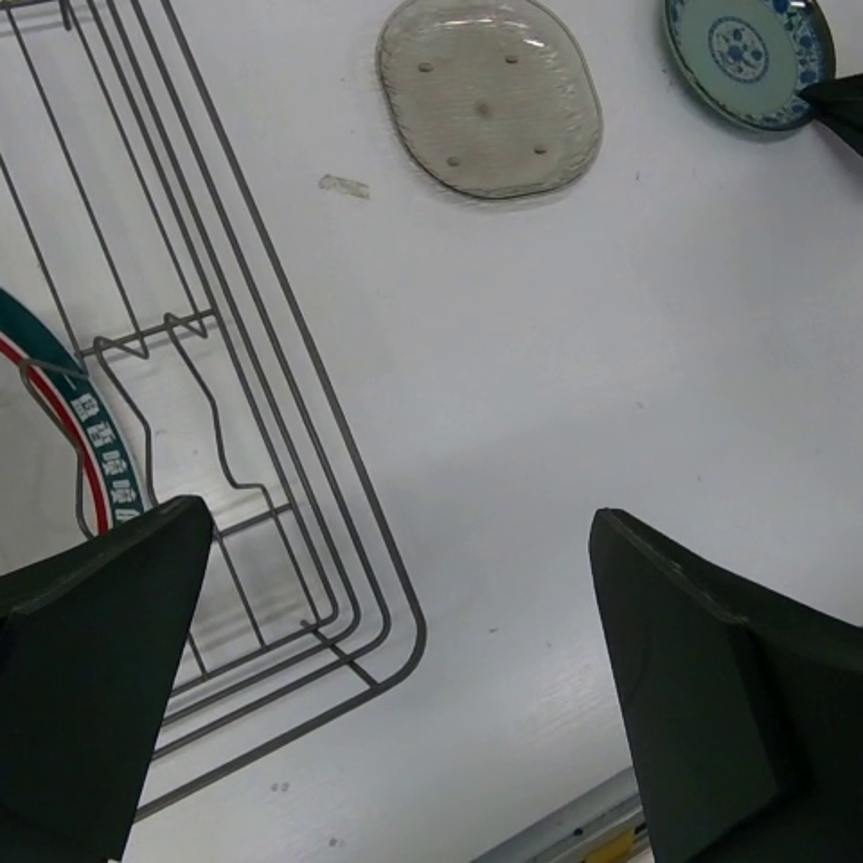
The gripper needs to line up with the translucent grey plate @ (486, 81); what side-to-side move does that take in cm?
4.3 to the right
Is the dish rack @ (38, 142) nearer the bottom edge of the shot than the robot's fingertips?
No.
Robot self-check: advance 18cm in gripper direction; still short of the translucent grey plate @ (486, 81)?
Yes.
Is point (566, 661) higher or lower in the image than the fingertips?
Lower.
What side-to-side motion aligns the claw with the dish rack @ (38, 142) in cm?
20.6 to the left
